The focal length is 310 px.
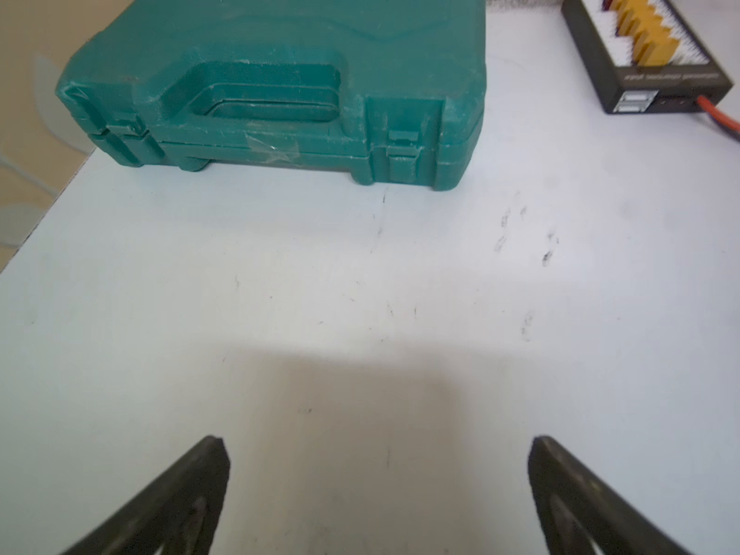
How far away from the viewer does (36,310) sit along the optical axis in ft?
0.57

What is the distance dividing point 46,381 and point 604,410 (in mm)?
255

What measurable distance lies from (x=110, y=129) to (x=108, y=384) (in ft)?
0.45

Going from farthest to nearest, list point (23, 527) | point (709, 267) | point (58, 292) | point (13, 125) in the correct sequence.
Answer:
point (13, 125), point (58, 292), point (709, 267), point (23, 527)

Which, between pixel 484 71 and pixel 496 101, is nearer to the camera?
pixel 484 71

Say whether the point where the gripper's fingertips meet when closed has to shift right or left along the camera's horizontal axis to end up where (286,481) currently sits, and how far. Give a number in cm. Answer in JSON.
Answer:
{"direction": "left", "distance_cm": 3.6}

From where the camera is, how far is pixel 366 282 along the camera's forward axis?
16.3 cm

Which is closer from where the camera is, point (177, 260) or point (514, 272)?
point (514, 272)

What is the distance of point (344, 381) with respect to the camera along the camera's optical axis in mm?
141

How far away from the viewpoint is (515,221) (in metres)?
0.17

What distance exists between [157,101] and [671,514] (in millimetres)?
287

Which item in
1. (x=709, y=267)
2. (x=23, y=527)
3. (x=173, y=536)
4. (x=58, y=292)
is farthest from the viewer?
(x=58, y=292)

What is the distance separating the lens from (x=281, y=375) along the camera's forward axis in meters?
0.14

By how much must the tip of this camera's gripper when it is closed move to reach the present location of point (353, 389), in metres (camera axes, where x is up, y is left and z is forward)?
(0.003, 0.010, 0.044)

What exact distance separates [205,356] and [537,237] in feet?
0.59

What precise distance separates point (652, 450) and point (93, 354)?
25.3 centimetres

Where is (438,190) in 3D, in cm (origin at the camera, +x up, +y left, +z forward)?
(4.8, -4.1, 18.3)

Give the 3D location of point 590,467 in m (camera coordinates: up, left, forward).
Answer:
(-0.069, -0.085, 0.118)

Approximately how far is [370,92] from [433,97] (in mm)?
30

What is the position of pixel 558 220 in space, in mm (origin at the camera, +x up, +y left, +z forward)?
(30, -105, 170)

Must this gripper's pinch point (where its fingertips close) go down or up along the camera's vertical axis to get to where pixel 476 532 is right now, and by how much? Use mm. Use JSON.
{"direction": "down", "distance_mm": 37}

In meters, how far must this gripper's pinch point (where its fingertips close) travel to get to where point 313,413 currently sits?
0.05

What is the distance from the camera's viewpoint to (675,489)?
0.11 meters

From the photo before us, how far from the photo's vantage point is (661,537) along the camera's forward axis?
0.191ft

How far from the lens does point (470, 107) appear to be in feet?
0.48

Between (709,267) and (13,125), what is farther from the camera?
(13,125)

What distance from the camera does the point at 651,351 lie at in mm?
135
